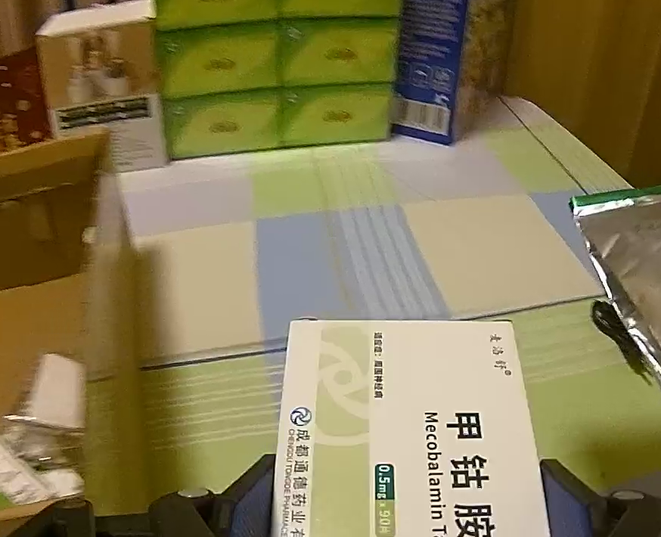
### Pixel 187,240 vs pixel 643,62: is the first one farther from the camera? True or false?
false

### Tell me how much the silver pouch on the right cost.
The photo doesn't show what the silver pouch cost, so I can't tell.

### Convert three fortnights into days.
42 days

### Is the spot near 347,244 nearer than 90 centimetres to the camera or not? True or false?
true

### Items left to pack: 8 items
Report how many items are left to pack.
8 items

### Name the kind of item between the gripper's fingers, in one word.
box

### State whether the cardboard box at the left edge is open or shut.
open

### Say which is nearer to the lens: pixel 118,154 or pixel 558,344.
Going with pixel 558,344.

